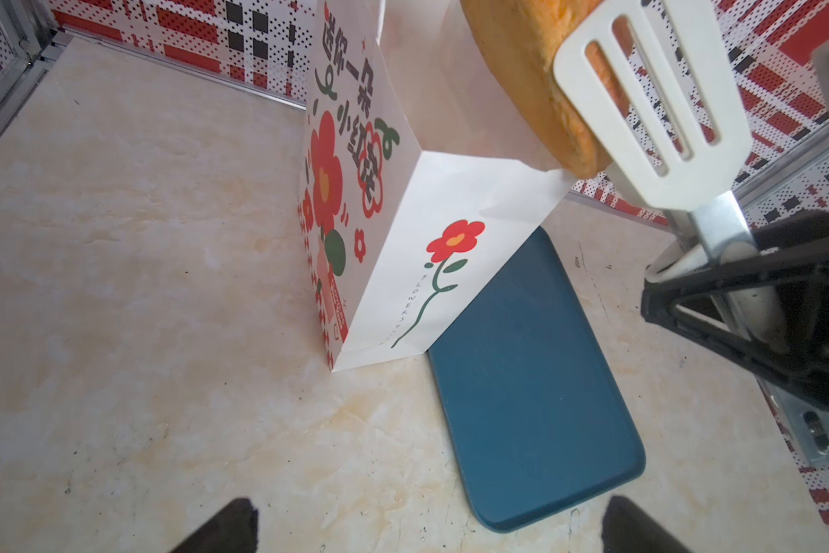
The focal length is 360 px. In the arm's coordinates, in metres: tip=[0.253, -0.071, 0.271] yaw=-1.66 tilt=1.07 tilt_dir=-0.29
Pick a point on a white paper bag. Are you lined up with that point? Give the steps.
White paper bag: at (430, 182)
Going straight down, the gripper lands at: (316, 550)
Offset right in the picture ≈ 0.005 m
Offset up in the picture ≈ 0.137 m
Picture right, in the arm's axes = (cos(yaw), sin(yaw)) = (cos(-1.66), sin(-1.66)) = (-0.089, -0.996)
Picture up, in the arm's axes = (-sin(yaw), cos(yaw)) = (0.996, -0.089)
Move = offset right × picture right + offset up × picture up = 0.005 × (-0.089, -0.996) + 0.137 × (0.996, -0.089) = (0.136, -0.017) m
Target = tip + move = (0.253, -0.071) + (0.136, -0.017) = (0.389, -0.088) m
Distance to move = √(0.136² + (-0.017)²) = 0.137 m
Lined up (within 0.02 m)? 0.137 ≥ 0.02, so no
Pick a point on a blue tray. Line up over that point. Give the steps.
Blue tray: at (544, 434)
Going straight down, the gripper lands at: (316, 550)
Offset right in the picture ≈ 0.246 m
Offset up in the picture ≈ 0.110 m
Picture right, in the arm's axes = (cos(yaw), sin(yaw)) = (cos(-1.66), sin(-1.66)) = (-0.089, -0.996)
Picture up, in the arm's axes = (-sin(yaw), cos(yaw)) = (0.996, -0.089)
Move = offset right × picture right + offset up × picture up = 0.246 × (-0.089, -0.996) + 0.110 × (0.996, -0.089) = (0.088, -0.255) m
Target = tip + move = (0.253, -0.071) + (0.088, -0.255) = (0.341, -0.326) m
Distance to move = √(0.088² + (-0.255)²) = 0.270 m
Lined up already (within 0.02 m)? 0.270 ≥ 0.02, so no
